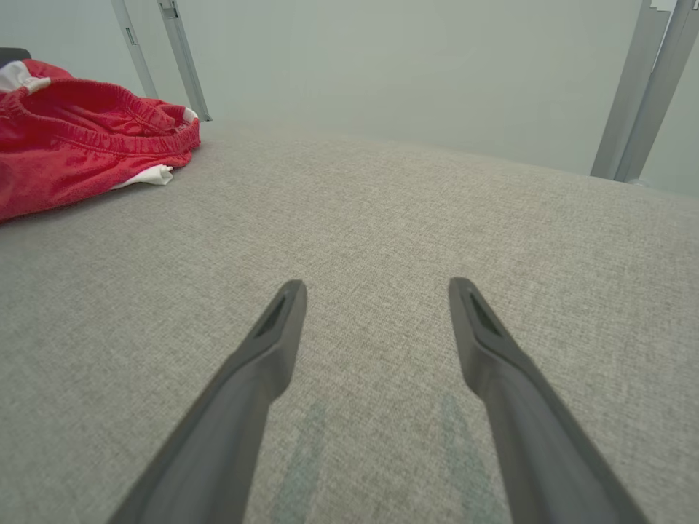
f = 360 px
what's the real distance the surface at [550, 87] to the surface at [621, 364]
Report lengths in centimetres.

53.0 cm

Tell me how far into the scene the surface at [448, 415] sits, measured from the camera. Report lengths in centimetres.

12.6 cm

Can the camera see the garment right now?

yes

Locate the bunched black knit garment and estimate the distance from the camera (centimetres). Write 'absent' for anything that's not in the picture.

absent

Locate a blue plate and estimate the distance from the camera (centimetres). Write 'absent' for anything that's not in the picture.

absent

